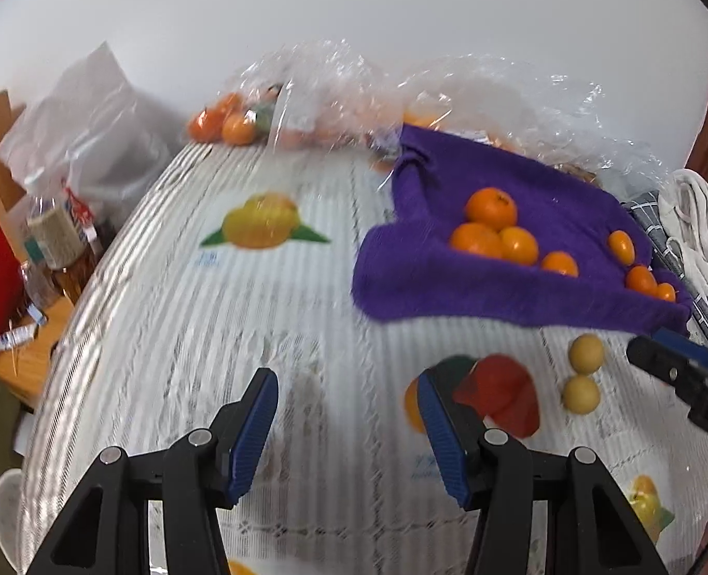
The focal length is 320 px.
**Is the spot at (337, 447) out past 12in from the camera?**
Nope

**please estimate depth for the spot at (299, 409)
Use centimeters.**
13.6cm

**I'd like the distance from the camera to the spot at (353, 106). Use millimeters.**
281mm

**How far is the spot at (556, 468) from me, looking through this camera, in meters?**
0.063m

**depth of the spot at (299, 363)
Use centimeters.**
15.1cm

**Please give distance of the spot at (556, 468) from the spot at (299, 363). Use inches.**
4.7in

